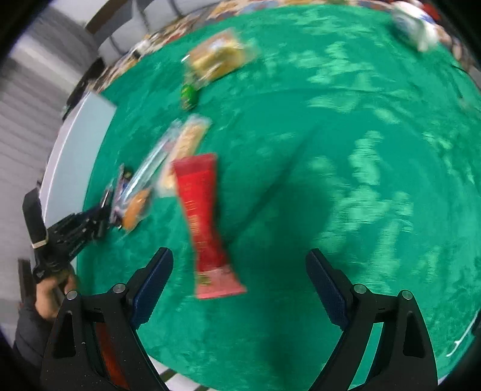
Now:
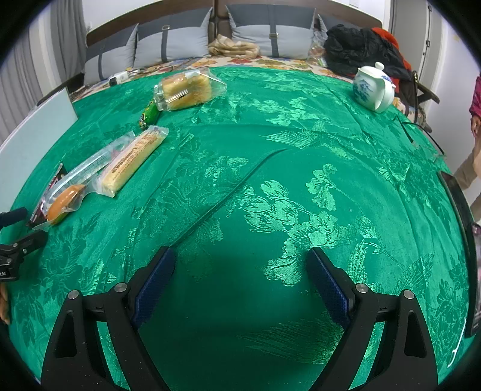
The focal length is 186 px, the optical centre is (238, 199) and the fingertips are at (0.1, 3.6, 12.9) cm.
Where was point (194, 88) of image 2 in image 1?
[224, 58]
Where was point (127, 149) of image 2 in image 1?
[177, 144]
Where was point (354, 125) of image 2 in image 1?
[398, 75]
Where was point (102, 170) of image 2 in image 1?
[161, 169]
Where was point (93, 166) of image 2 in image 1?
[152, 165]
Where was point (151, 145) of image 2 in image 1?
[198, 138]
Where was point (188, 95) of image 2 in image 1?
[221, 66]
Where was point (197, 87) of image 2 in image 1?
[226, 56]
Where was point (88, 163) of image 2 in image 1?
[146, 163]
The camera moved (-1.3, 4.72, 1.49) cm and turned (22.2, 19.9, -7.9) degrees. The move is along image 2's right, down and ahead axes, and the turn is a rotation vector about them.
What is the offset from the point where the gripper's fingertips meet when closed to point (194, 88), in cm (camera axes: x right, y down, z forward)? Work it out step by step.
Same point in image 1: (224, 58)
Lens distortion: too large to triangulate
Depth ~ 22.0 cm
Right of the camera ~ -6.1 cm
Down from the camera ~ -15.4 cm
Offset = (right, down, depth) - fingertips = (-6.1, -15.4, 22.0) - (0.1, 3.6, 12.9) = (-6.2, -19.0, 9.1) cm
Would closing now pinch that exact spot? no
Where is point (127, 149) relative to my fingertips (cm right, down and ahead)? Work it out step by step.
Same point in image 1: (177, 144)
Lens distortion: noticeable, but triangulation still works here
Without the rotation = (177, 144) rotated by (-22.2, -19.9, 7.9) degrees = (103, 201)
Parallax in y = 201 - 149 = 52 px
Pixels from centre = 201 - 199 = 2 px
Depth = (focal length * move down - pixels from centre * move ahead) / parallax = (186 * 4.72 - 2 * 1.49) / 52 = (877.92 - 2.98) / 52 = 874.94 / 52 = 16.8 cm
Right of the camera ~ -11.9 cm
Down from the camera ~ -5.4 cm
Offset = (right, down, depth) - fingertips = (-11.9, -5.4, 16.8) - (0.1, 3.6, 12.9) = (-12.0, -9.0, 3.9) cm
Would closing now pinch that exact spot? no
